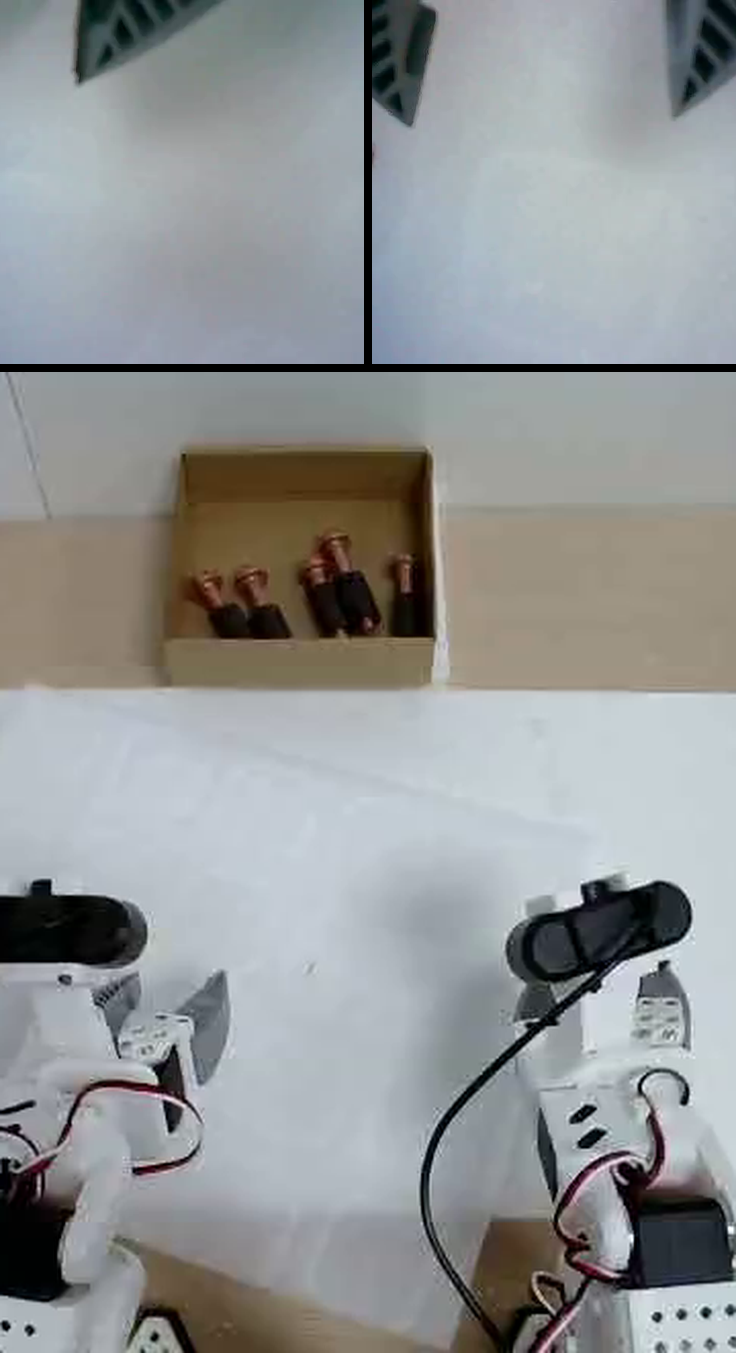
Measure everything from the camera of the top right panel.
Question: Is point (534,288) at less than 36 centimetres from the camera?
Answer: Yep

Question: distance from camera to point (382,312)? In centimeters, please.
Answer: 14.0 centimetres

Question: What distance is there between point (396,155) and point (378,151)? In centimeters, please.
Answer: 0.8 centimetres

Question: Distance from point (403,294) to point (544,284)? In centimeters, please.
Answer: 6.0 centimetres

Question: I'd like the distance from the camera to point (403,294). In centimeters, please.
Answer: 14.4 centimetres

